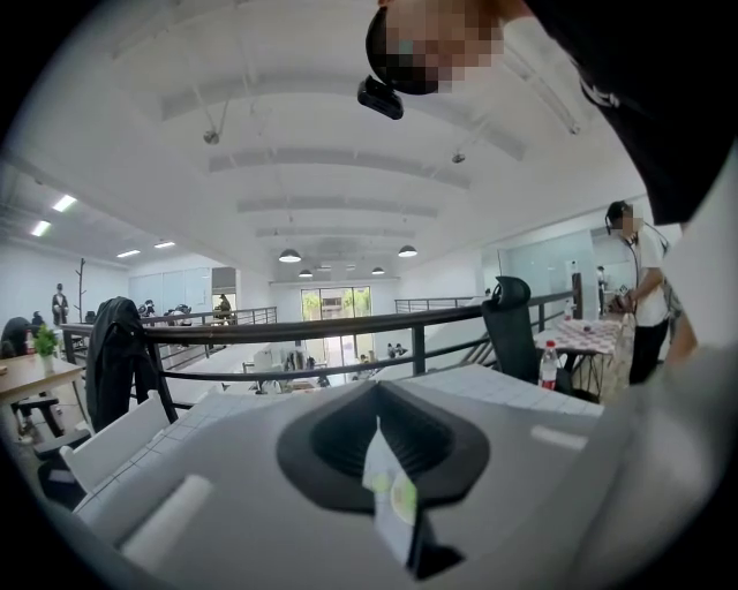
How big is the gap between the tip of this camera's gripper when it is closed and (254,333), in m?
0.72

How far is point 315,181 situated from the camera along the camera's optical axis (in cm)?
316.7

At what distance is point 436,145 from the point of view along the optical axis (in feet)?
7.71

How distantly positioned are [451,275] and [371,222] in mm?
2796

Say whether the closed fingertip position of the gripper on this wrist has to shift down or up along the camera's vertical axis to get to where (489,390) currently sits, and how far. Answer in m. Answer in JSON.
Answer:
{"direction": "down", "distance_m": 0.282}

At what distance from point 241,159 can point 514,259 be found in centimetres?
710.0

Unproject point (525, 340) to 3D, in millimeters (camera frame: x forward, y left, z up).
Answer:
(793, -879, -256)

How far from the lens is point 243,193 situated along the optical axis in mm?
2977

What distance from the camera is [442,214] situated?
4.59 meters

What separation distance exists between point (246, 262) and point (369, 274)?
3.87 meters

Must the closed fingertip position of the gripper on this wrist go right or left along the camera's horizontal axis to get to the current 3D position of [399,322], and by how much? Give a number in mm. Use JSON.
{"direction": "right", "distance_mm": 120}

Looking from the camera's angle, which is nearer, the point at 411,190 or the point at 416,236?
the point at 411,190

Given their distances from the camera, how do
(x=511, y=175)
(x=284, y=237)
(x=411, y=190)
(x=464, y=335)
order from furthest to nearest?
(x=284, y=237) → (x=411, y=190) → (x=511, y=175) → (x=464, y=335)

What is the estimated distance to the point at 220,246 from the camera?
10.113 feet

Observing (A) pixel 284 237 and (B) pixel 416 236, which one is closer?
(A) pixel 284 237

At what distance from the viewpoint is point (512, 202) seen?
8.812ft

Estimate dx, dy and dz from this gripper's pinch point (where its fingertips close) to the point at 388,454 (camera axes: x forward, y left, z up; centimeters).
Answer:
(19.1, -2.7, -29.4)

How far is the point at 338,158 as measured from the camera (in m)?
2.62

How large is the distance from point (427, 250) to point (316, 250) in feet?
12.19

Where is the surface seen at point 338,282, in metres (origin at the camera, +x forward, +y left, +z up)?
(5.965, 1.173, 0.459)

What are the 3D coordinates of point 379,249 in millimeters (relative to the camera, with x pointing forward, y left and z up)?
(6112, -280, 1679)

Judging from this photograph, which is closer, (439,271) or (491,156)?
(491,156)

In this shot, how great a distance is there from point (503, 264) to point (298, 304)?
6.79m

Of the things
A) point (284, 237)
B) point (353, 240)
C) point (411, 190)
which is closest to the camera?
point (411, 190)

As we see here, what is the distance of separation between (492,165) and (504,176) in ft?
1.29

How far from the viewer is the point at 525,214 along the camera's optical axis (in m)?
2.49

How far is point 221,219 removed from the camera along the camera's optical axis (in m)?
3.10
